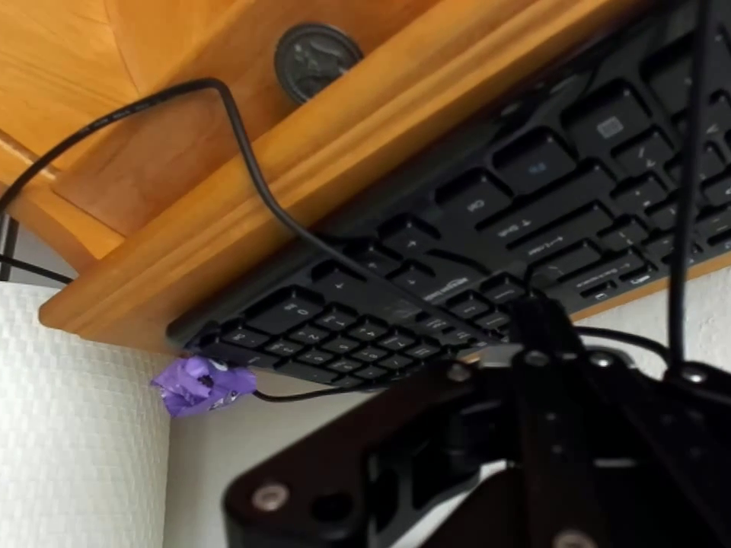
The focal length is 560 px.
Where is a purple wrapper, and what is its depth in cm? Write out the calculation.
Position in the image: (199, 385)
Endpoints: (197, 357), (209, 410)
Size in pixels = √((209 - 197)² + (410 - 357)²) = 54 px
Real size ≈ 2.7 cm
Distance = focal length × real size / size in pixels = 560 × 2.7 / 54 = 28.0 cm
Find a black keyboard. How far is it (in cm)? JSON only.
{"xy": [534, 196], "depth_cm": 18.4}
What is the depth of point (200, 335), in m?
0.252
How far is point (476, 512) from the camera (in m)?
0.085
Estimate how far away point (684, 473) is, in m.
0.085
